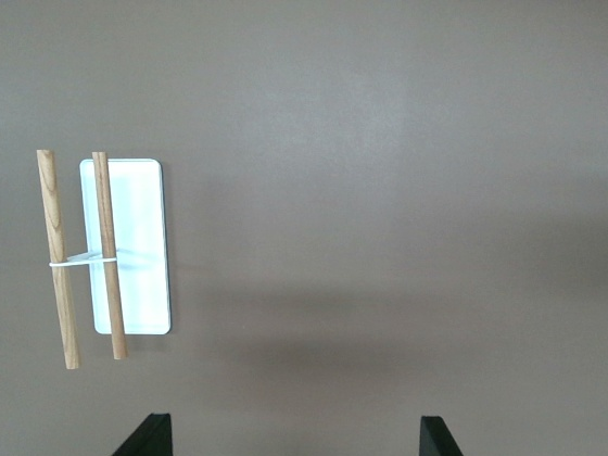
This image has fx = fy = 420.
<question>Give a pixel on a rack, and its distance along the optical axis in metres.</question>
<answer>(110,251), 0.48 metres</answer>
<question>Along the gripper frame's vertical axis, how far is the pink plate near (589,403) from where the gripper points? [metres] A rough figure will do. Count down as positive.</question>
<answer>No pink plate visible.</answer>
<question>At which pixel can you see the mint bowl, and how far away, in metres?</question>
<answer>No mint bowl in this image.</answer>
